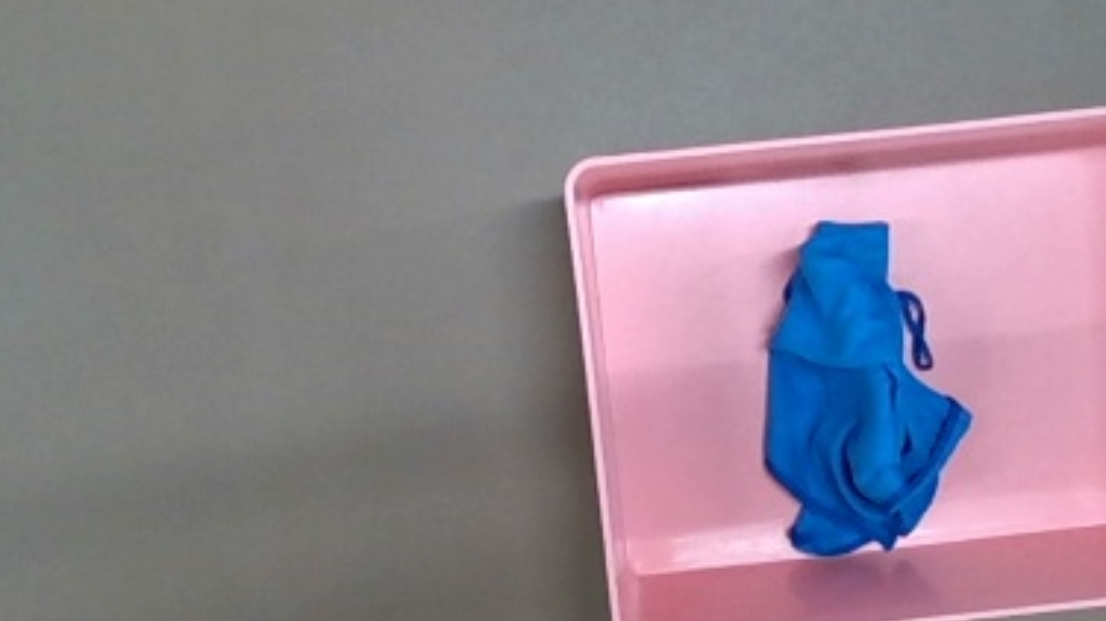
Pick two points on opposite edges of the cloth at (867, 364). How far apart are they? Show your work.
True size ≈ 17.4 cm
Endpoints: (867, 225), (867, 543)
Size in the image = 543 - 225 = 318 px
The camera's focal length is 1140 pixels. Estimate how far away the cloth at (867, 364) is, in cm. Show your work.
Distance from the camera = focal length * true size / size in the image = 1140 * 17.4 / 318 = 62.4 cm
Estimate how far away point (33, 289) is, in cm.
61.8
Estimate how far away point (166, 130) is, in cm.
60.6
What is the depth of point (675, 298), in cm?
63.0
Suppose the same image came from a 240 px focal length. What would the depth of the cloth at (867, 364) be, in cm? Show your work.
Distance from the camera = focal length * true size / size in the image = 240 * 17.4 / 318 = 13.1 cm
